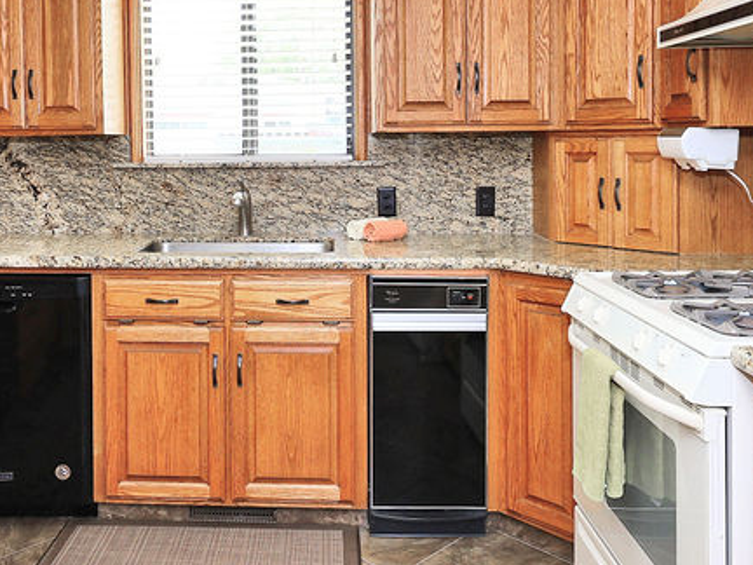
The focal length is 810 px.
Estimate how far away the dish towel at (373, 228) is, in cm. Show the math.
Edges: (345, 231), (408, 228)
True size ≈ 24.6 cm
Apparent size = √((408 − 345)² + (231 − 228)²) = 63 px
Depth = focal length × true size ÷ apparent size = 810 × 24.6 ÷ 63 = 316.3 cm
